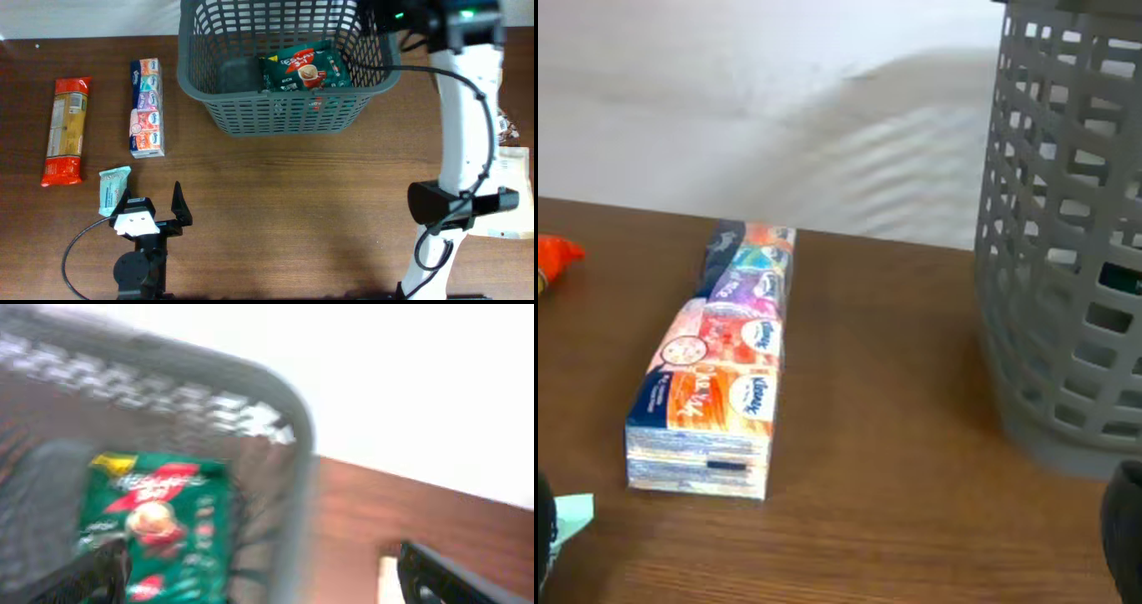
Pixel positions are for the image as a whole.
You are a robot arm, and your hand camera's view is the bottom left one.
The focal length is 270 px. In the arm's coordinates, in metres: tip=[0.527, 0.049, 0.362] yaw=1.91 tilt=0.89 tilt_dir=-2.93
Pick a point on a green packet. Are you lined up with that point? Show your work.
Green packet: at (154, 524)
Spot straight below the gripper: (230, 575)
Offset right in the image ≈ -0.112 m
Offset up in the image ≈ 0.064 m
Image right, in the arm's axes = (cos(yaw), sin(yaw)) = (cos(1.91), sin(1.91)) = (-0.333, 0.943)
Image up, in the arm's axes = (-sin(yaw), cos(yaw)) = (-0.943, -0.333)
Move = offset right · image right + offset up · image up = -0.112 · (-0.333, 0.943) + 0.064 · (-0.943, -0.333) = (-0.023, -0.127) m
New position = tip + move = (0.527, 0.049) + (-0.023, -0.127) = (0.504, -0.078) m
Length of the move = √((-0.023)² + (-0.127)²) = 0.129 m
Lined up (within 0.02 m)? 0.129 ≥ 0.02, so no
